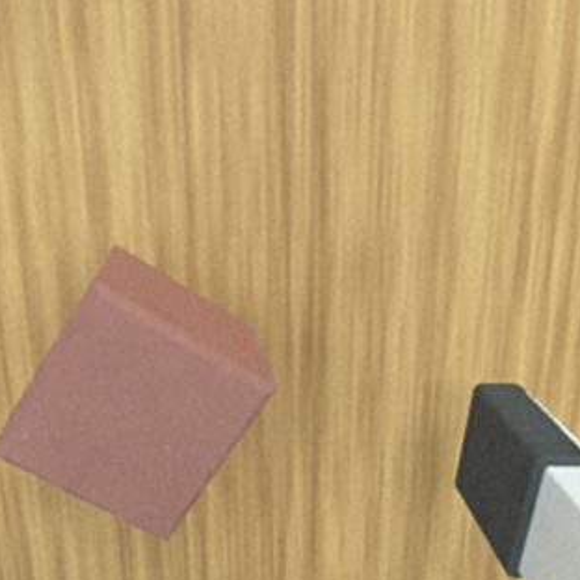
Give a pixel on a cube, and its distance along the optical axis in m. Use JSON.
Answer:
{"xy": [138, 396], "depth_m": 0.088}

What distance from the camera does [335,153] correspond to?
0.388 ft

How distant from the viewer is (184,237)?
4.57 inches

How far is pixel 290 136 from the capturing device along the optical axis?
115mm

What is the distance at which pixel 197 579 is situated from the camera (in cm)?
13.8

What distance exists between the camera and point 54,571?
13.0 centimetres

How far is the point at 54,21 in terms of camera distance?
0.331 ft

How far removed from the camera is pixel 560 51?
12.2cm
